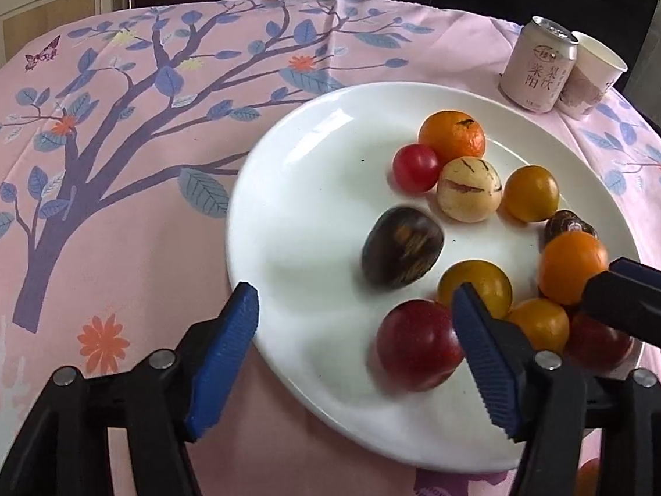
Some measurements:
The dark purple-brown fruit has a width of 34 millimeters.
The distance between the lens and the white plate is 215 millimeters.
In this photo, of the drink can and the dark purple-brown fruit, the more distant one is the drink can.
Of the orange and the paper cup, the camera is closer to the orange.
